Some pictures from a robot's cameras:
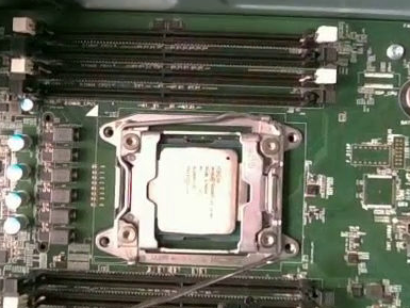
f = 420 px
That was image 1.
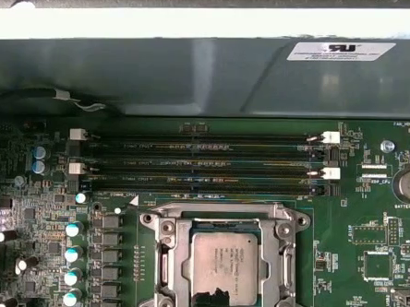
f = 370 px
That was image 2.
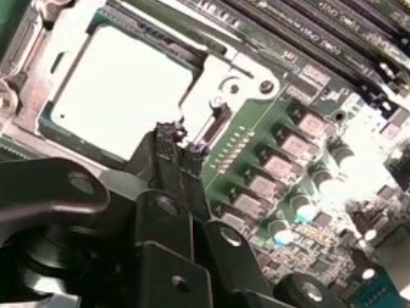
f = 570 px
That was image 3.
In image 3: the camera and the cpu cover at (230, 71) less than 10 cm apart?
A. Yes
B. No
B.
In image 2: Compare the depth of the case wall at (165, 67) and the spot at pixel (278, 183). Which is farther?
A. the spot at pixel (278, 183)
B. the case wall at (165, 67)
A.
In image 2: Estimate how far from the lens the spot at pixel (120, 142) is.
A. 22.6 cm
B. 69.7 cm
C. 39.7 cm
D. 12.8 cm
A.
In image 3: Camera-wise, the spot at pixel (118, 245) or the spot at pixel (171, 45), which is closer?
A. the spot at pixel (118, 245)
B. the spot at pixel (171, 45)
A.
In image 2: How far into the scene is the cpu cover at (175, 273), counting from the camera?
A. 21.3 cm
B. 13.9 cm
A.
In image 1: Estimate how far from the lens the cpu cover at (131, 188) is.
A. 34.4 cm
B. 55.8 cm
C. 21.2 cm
C.
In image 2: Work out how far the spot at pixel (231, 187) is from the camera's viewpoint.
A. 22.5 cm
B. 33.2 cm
A.
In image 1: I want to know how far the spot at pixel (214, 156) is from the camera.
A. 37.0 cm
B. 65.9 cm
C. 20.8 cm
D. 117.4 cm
C.
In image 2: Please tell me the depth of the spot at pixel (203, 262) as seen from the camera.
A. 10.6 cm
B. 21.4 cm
B.
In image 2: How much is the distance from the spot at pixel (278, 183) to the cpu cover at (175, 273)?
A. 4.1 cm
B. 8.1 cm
B.
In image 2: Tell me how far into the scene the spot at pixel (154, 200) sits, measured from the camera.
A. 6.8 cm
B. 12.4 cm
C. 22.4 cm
C.
